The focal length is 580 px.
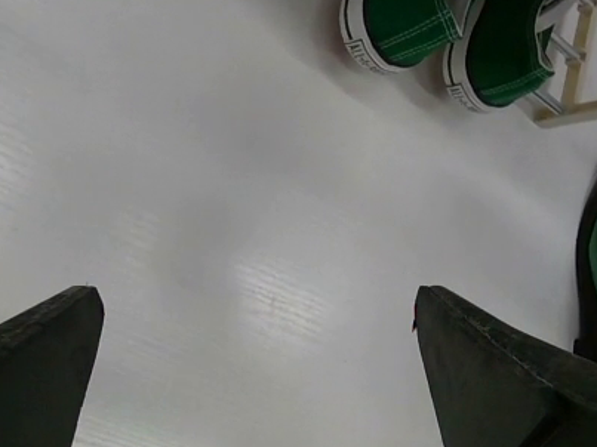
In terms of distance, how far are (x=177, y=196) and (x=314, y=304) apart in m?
0.127

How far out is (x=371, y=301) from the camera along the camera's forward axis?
1.448 feet

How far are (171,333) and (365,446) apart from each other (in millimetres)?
183

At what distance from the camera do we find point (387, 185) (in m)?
0.453

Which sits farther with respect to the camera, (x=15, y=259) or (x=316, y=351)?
(x=316, y=351)

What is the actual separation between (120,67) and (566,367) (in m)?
0.312

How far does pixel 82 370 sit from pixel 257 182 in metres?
0.261

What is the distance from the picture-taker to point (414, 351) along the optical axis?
46.4 cm

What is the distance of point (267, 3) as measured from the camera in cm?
39.6

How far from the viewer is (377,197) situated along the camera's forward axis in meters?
0.447

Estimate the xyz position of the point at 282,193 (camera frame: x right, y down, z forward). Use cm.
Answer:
(-1.2, -2.1, 40.1)

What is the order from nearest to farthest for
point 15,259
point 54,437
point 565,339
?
point 54,437 → point 15,259 → point 565,339

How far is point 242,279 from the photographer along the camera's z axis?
383 mm

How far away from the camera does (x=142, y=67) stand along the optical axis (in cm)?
34.9

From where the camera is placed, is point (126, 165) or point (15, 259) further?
point (126, 165)

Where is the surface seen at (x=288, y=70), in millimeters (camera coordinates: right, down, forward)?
(-8, -106, 405)

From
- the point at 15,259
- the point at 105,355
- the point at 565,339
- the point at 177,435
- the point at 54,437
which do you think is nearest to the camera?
the point at 54,437

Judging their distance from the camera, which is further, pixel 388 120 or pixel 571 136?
pixel 571 136

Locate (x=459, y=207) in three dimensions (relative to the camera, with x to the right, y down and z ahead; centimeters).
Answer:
(13.6, -1.3, 49.6)

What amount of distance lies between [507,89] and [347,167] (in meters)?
0.126

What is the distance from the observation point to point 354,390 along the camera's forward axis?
0.432m

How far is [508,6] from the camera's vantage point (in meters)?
0.421

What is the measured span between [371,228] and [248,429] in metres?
0.171
